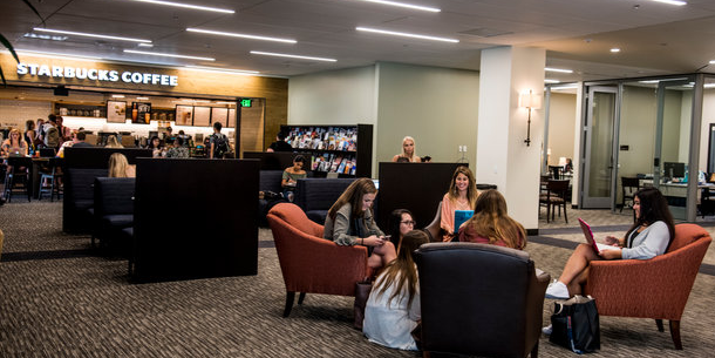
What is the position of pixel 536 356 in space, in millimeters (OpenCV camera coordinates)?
(1201, 1189, 4328)

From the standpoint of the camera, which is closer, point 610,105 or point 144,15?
point 144,15

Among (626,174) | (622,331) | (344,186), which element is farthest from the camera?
(626,174)

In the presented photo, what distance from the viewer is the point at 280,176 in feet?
36.5

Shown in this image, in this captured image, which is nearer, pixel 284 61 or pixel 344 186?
pixel 344 186

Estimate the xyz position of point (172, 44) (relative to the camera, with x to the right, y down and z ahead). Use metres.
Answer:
(-3.59, -2.62, 12.57)

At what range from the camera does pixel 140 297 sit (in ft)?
19.9

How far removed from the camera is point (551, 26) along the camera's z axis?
29.6ft

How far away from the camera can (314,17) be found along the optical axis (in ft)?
29.4

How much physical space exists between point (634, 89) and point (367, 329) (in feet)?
43.8

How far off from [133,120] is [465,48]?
10185 millimetres

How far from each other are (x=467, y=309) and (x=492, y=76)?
806 centimetres

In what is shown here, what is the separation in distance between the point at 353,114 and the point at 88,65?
6648mm

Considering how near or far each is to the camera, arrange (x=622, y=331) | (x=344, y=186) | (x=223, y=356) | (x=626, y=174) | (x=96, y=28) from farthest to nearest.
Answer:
(x=626, y=174) > (x=96, y=28) > (x=344, y=186) > (x=622, y=331) > (x=223, y=356)

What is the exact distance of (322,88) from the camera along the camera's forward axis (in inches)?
652

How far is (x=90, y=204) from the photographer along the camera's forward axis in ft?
30.7

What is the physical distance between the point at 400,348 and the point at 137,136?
576 inches

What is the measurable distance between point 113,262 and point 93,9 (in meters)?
3.74

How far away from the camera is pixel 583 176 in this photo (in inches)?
655

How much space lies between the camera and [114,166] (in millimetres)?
8786

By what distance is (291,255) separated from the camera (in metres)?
5.42

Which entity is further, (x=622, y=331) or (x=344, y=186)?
(x=344, y=186)

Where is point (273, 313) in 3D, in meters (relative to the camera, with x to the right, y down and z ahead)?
(-0.74, 1.19, 5.68)
